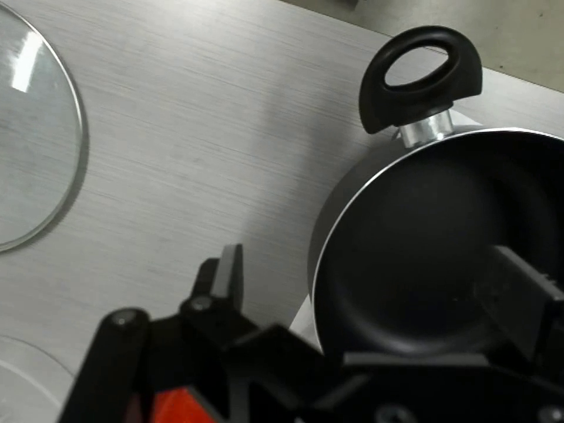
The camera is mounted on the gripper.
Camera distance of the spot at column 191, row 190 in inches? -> around 16 inches
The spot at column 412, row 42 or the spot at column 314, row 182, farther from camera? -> the spot at column 314, row 182
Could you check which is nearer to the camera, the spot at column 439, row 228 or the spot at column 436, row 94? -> the spot at column 436, row 94
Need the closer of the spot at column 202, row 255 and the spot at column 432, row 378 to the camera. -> the spot at column 432, row 378
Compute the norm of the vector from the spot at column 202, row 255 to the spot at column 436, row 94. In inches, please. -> around 10 inches
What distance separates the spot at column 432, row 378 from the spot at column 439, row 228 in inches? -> around 13 inches
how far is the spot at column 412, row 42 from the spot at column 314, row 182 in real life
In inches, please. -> around 7 inches
